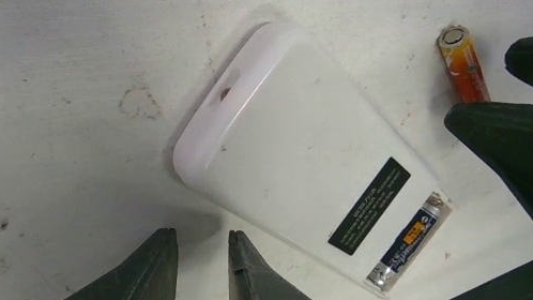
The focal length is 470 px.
Best lateral move for the gripper to clear the black label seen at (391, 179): left.
The sideways direction that takes the gripper toward the reddish battery is right.
Looking at the image, the reddish battery is positioned relative to the black label in this vertical direction: up.
